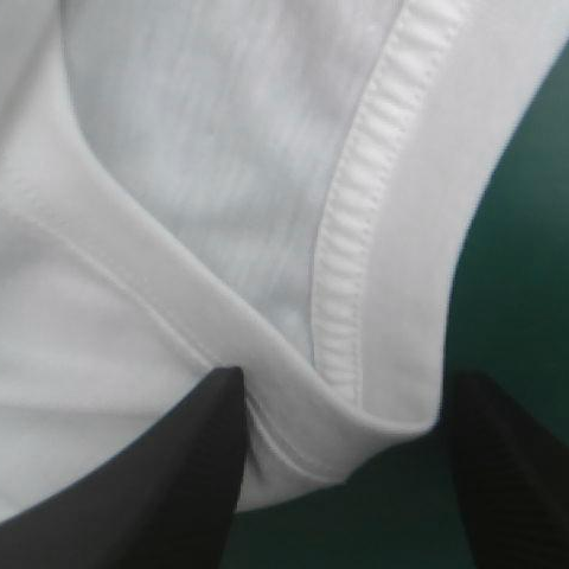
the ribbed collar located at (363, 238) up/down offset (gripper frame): 3.8 cm up.
